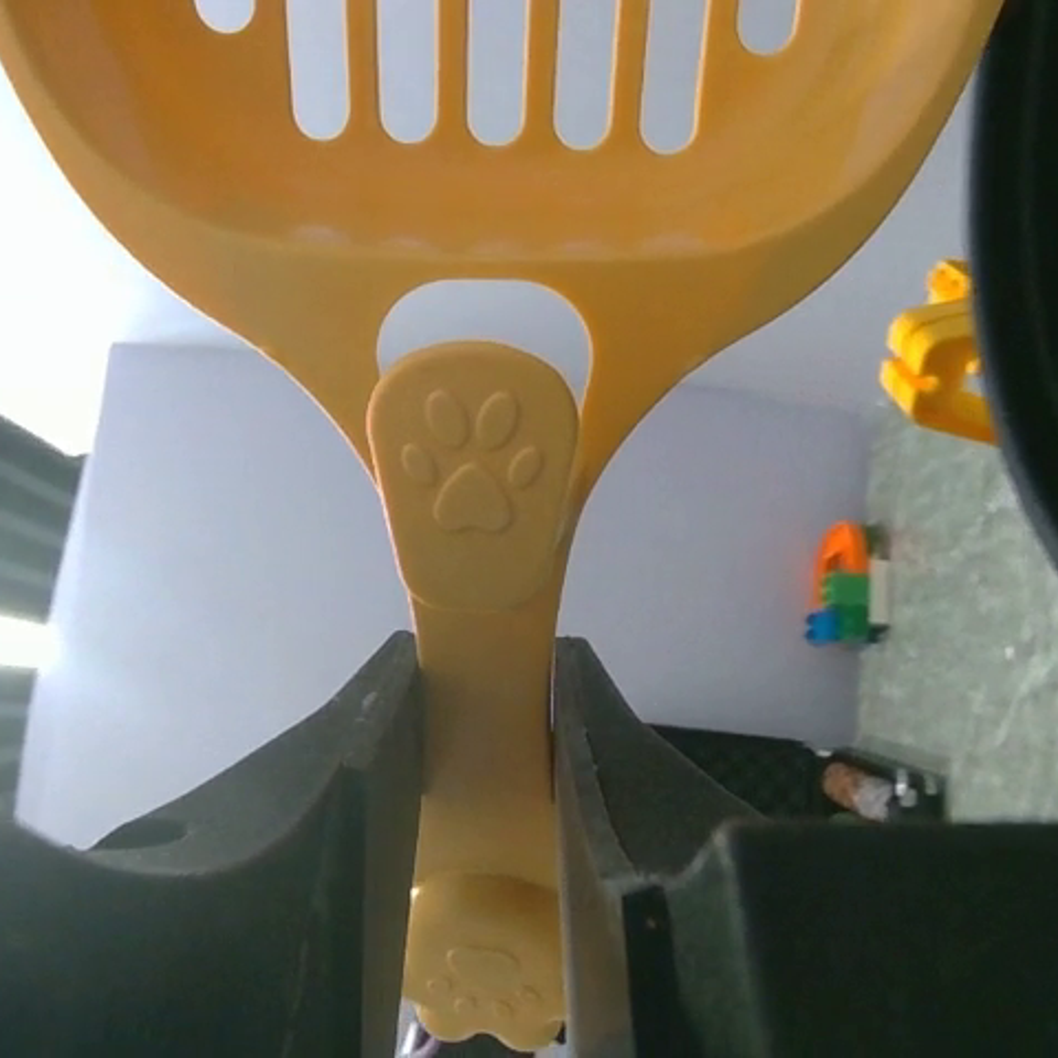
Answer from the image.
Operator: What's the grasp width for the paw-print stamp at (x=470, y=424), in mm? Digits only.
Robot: 22
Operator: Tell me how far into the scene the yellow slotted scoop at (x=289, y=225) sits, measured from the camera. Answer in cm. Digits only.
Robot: 10.6
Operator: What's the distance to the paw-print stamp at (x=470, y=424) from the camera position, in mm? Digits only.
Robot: 107
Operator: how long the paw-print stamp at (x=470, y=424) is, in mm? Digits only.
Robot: 32
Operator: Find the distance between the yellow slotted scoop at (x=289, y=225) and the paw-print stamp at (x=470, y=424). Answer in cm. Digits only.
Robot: 3.0
